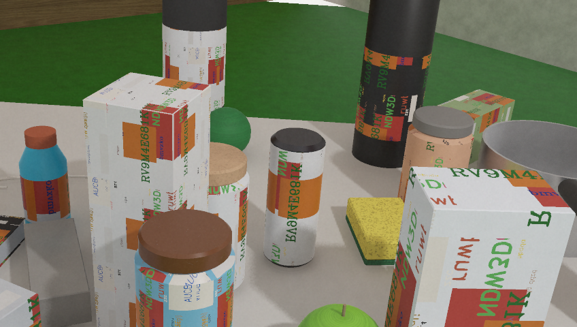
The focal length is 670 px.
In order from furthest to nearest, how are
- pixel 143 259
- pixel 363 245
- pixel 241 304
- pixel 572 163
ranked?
pixel 572 163 → pixel 363 245 → pixel 241 304 → pixel 143 259

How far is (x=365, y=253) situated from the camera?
687 millimetres

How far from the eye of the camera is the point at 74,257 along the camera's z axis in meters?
0.608

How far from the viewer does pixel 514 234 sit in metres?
0.453

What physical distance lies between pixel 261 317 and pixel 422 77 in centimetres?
41.7

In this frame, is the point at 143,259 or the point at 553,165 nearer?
the point at 143,259

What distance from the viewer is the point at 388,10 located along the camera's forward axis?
827 millimetres

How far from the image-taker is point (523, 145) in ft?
2.798

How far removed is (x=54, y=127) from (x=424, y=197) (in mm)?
658

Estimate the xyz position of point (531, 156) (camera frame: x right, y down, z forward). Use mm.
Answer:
(312, -9, 859)

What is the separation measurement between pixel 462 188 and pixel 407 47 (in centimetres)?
40.4

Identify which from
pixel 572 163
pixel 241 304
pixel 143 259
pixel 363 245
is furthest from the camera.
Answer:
pixel 572 163

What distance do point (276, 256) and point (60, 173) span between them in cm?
23.4

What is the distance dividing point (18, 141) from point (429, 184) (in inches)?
25.02

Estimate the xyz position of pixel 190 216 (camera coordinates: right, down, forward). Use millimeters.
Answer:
(-67, 36, 459)

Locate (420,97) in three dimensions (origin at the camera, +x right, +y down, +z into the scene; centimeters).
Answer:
(17.4, -8.7, 88.2)

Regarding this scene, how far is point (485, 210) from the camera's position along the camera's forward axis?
17.46 inches

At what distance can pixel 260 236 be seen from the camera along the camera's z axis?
0.725m

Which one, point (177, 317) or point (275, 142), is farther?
point (275, 142)

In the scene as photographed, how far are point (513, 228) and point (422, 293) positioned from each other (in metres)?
0.077

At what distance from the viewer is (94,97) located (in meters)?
0.479

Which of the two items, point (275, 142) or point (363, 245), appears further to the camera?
point (363, 245)

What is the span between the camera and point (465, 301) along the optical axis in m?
0.474
